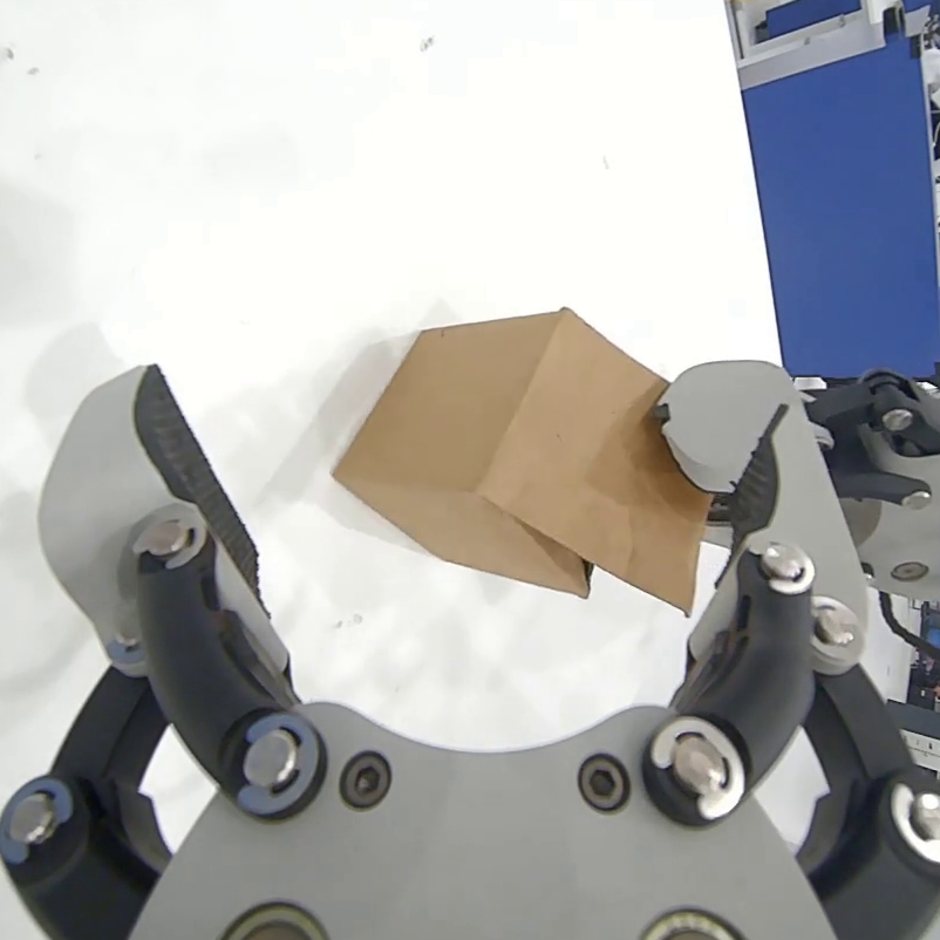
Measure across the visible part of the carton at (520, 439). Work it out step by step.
Physical span ≈ 12.6 cm
Opposite edges: (376, 403), (688, 482)
Span in pixels = √((688 - 376)² + (482 - 403)²) = 322 px
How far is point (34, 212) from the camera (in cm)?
15.3
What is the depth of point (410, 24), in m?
0.250
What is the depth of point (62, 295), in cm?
15.8
